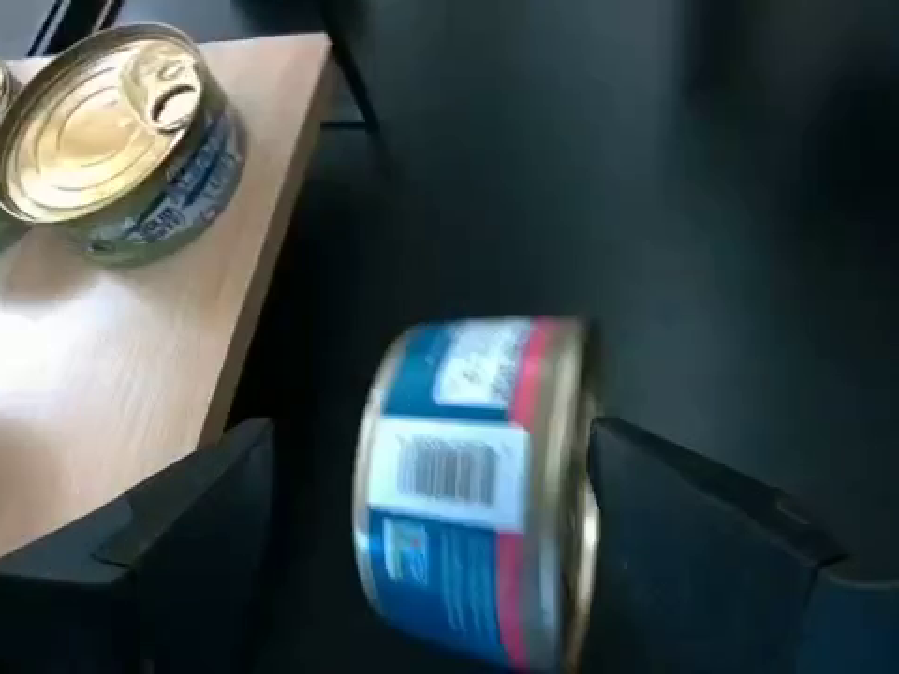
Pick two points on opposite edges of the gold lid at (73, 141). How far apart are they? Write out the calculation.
Actual span ≈ 8.3 cm
Edge pixels: (4, 204), (187, 40)
Span in pixels = √((187 − 4)² + (204 − 40)²) = 246 px
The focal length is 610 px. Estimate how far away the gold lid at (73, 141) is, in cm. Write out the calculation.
Depth = focal length × actual span / span in pixels = 610 × 8.3 / 246 = 20.6 cm
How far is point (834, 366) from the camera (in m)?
0.18
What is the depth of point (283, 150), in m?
0.22
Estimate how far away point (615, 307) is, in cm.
20.4
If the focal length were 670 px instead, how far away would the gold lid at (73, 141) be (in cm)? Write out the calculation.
Depth = focal length × actual span / span in pixels = 670 × 8.3 / 246 = 22.6 cm
